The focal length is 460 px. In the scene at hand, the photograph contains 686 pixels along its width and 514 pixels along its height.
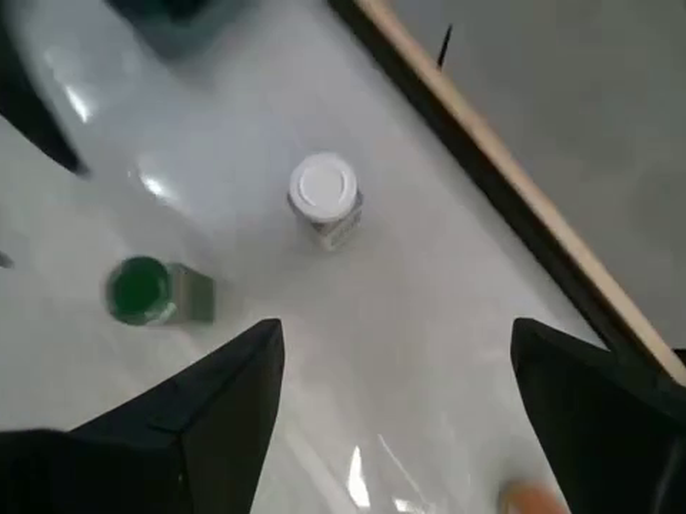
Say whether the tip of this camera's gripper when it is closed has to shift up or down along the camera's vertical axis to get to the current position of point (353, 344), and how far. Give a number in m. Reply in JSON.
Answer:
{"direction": "down", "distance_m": 0.056}

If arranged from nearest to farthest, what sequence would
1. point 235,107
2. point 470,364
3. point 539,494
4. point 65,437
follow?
point 65,437 → point 539,494 → point 470,364 → point 235,107

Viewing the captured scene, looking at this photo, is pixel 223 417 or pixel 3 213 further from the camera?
pixel 3 213

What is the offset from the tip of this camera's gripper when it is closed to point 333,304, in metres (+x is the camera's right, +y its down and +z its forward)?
(-0.022, 0.023, 0.294)

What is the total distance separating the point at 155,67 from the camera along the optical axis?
1.468 ft

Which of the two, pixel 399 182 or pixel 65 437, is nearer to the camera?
pixel 65 437

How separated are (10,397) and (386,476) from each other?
0.319m

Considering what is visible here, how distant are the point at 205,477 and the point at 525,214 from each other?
392 mm

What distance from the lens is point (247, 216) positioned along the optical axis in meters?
0.419

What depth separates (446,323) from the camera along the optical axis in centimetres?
39.9

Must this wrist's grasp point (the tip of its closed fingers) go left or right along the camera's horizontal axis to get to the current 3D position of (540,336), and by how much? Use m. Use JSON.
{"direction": "right", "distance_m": 0.026}

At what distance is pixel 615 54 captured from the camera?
1.413 m

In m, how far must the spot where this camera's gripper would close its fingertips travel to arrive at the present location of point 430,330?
0.299

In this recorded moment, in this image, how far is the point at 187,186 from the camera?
1.393 feet

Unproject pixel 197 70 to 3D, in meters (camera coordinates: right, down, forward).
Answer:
(-0.138, -0.178, 0.446)

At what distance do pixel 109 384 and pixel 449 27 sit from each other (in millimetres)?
1435

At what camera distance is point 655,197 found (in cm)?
131.6

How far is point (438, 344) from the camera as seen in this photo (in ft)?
1.299

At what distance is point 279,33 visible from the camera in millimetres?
452

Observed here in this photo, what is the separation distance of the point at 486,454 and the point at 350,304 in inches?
6.61

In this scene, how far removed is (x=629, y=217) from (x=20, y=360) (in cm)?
144.0

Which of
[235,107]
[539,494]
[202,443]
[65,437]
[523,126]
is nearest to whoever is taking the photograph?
[65,437]

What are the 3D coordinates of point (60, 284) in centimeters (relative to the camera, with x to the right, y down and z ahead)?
(-24.6, 2.4, 41.0)

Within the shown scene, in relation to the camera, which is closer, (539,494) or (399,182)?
(539,494)

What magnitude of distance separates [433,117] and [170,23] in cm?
25.0

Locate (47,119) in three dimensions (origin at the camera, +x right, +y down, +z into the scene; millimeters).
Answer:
(-125, -59, 200)

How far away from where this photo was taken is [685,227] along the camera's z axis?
129.8 cm
